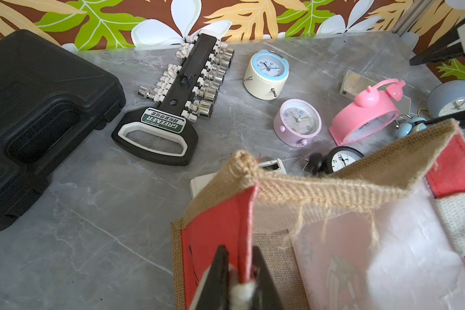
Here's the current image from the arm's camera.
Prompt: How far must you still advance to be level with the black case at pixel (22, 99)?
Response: About 21.0 cm.

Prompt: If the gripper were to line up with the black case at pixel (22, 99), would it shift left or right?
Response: Left.

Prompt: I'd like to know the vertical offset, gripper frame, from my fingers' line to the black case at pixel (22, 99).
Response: Up: 0.3 cm.

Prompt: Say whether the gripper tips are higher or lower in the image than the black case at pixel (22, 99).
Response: Lower.

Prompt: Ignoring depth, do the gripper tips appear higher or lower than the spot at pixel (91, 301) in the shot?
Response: Higher.

